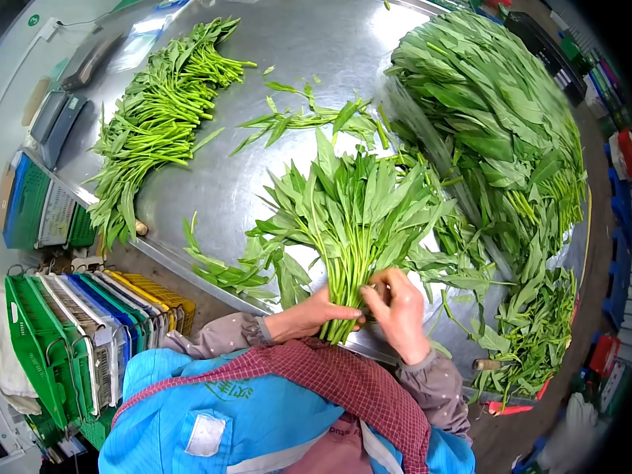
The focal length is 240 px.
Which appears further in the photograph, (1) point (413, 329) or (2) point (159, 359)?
(1) point (413, 329)

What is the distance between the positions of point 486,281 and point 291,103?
58.1cm

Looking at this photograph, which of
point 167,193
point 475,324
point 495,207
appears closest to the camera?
point 495,207

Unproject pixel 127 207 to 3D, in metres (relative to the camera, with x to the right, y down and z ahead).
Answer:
(-0.437, -0.075, 0.438)

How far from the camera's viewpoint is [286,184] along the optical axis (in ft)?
1.467

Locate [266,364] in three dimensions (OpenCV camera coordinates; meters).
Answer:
(-0.049, 0.134, 0.226)

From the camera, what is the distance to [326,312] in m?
0.332

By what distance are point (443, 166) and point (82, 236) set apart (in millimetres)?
2092

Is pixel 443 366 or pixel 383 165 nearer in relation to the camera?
pixel 443 366

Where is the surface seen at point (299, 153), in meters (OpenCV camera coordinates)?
(-0.032, -0.172, 0.476)

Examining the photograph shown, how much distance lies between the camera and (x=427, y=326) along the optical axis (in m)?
0.431

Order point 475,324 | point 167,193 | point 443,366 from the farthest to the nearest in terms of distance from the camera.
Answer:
point 167,193 > point 475,324 > point 443,366

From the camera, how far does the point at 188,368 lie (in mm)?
204

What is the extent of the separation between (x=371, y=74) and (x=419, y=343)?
1.873 ft

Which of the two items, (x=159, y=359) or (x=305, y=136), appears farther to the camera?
(x=305, y=136)

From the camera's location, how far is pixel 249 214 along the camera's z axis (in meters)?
0.467

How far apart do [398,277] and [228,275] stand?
0.327 meters

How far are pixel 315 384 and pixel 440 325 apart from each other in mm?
348

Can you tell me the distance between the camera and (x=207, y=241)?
18.51 inches

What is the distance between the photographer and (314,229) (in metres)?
0.381

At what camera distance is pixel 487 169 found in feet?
1.044

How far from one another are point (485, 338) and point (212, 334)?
21.62 inches

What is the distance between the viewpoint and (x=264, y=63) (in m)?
0.496
